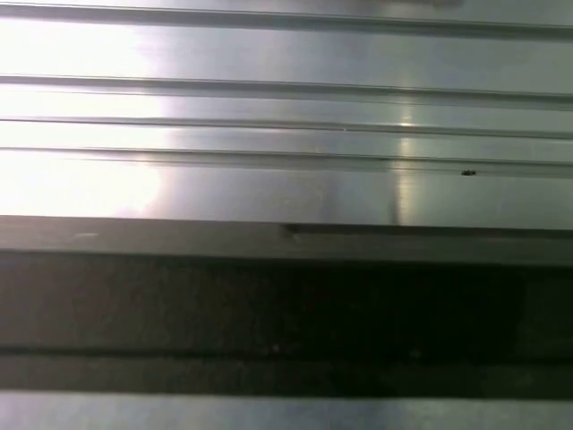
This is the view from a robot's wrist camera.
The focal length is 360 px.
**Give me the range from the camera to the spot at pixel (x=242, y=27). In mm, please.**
201 millimeters.

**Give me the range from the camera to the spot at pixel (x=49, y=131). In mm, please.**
205 millimeters.

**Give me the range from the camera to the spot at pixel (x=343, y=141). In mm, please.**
211 millimeters.

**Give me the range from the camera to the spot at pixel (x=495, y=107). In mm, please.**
211 millimeters.

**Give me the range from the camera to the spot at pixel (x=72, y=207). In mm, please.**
210 millimeters.

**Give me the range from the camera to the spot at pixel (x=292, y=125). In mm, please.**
210 millimeters.

